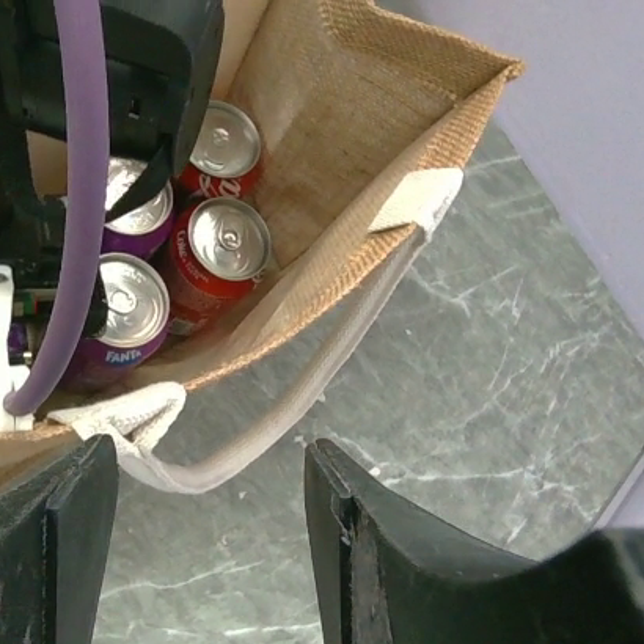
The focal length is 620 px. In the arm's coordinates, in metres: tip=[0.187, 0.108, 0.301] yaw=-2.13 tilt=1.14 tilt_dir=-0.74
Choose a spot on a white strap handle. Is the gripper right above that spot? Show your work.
White strap handle: pixel (137, 420)
Where the gripper would land: (155, 462)
Offset right in the image ≈ -0.008 m
Offset up in the image ≈ 0.014 m
Image right, in the arm's axes = (cos(yaw), sin(yaw)) = (cos(-2.13), sin(-2.13)) = (-0.531, -0.848)
Image up, in the arm's axes = (-sin(yaw), cos(yaw)) = (0.848, -0.531)
Move = offset right × image right + offset up × image up = -0.008 × (-0.531, -0.848) + 0.014 × (0.848, -0.531) = (0.016, -0.001) m
Target = tip + move = (0.187, 0.108) + (0.016, -0.001) = (0.203, 0.107) m
Distance to move = √(0.016² + (-0.001)²) = 0.016 m
Lined up (within 0.02 m)? 0.016 < 0.02, so yes
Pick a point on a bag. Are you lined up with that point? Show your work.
Bag: pixel (360, 95)
Where the gripper would land: (155, 462)
Offset right in the image ≈ 0.110 m
Offset up in the image ≈ 0.196 m
Image right, in the arm's axes = (cos(yaw), sin(yaw)) = (cos(-2.13), sin(-2.13)) = (-0.531, -0.848)
Image up, in the arm's axes = (-sin(yaw), cos(yaw)) = (0.848, -0.531)
Move = offset right × image right + offset up × image up = 0.110 × (-0.531, -0.848) + 0.196 × (0.848, -0.531) = (0.108, -0.197) m
Target = tip + move = (0.187, 0.108) + (0.108, -0.197) = (0.295, -0.089) m
Distance to move = √(0.108² + (-0.197)²) = 0.225 m
Lined up (within 0.02 m)? 0.225 ≥ 0.02, so no
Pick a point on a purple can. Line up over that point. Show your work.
Purple can: pixel (140, 231)
Where the gripper would land: (155, 462)
Offset right in the image ≈ 0.017 m, ignoring height (the point only appears left of the landing spot because of the viewpoint)
Offset up in the image ≈ 0.141 m
Image right, in the arm's axes = (cos(yaw), sin(yaw)) = (cos(-2.13), sin(-2.13)) = (-0.531, -0.848)
Image up, in the arm's axes = (-sin(yaw), cos(yaw)) = (0.848, -0.531)
Move = offset right × image right + offset up × image up = 0.017 × (-0.531, -0.848) + 0.141 × (0.848, -0.531) = (0.111, -0.089) m
Target = tip + move = (0.187, 0.108) + (0.111, -0.089) = (0.298, 0.019) m
Distance to move = √(0.111² + (-0.089)²) = 0.142 m
Lined up to begin with (within 0.02 m)? 0.142 ≥ 0.02, so no
